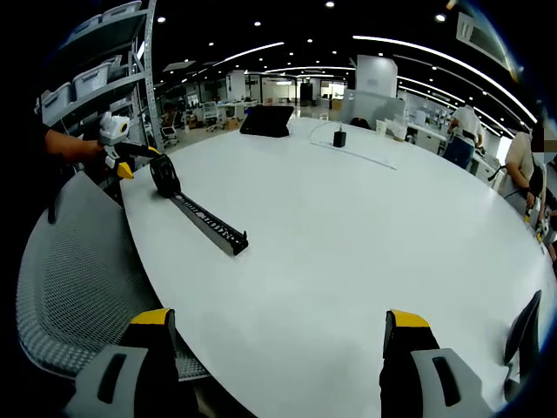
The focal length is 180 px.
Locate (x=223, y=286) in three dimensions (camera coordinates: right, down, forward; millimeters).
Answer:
(-63, 72, 187)

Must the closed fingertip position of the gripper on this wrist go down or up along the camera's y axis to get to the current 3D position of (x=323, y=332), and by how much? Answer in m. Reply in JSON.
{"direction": "down", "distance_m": 0.043}

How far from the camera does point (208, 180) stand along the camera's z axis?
37.9 centimetres

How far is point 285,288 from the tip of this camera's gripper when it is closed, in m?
0.062

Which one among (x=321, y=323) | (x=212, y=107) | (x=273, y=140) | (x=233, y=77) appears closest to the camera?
(x=321, y=323)

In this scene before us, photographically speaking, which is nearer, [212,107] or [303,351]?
[303,351]

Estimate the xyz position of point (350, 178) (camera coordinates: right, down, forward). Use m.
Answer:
(0.153, -0.092, 0.375)

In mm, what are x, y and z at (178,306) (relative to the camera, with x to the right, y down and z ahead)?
(-111, 93, 164)

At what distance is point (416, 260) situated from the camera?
20.2 cm

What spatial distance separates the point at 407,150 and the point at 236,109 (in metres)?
4.024

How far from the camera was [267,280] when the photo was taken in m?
0.194

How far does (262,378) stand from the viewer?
0.114 metres

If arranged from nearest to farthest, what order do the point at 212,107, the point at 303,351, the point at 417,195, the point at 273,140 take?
the point at 303,351, the point at 417,195, the point at 273,140, the point at 212,107

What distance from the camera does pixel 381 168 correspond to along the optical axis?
1.416 feet

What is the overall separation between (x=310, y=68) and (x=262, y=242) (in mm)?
6102

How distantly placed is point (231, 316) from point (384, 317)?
15.8 cm

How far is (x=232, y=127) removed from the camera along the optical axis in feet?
11.702

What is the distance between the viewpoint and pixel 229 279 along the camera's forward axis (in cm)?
19.5

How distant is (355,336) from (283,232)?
6.36 inches

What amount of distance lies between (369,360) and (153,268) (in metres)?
0.273

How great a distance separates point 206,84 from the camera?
166.64 inches

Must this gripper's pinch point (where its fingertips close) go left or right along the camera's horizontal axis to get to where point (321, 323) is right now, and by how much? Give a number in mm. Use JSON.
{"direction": "right", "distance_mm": 36}

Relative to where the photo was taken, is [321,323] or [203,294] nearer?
[321,323]

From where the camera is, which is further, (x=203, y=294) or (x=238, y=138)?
(x=238, y=138)

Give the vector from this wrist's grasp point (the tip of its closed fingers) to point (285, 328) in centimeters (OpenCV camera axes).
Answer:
(0.1, 3.9, 2.7)

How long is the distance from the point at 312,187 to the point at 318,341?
0.269 meters

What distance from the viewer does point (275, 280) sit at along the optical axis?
195 mm
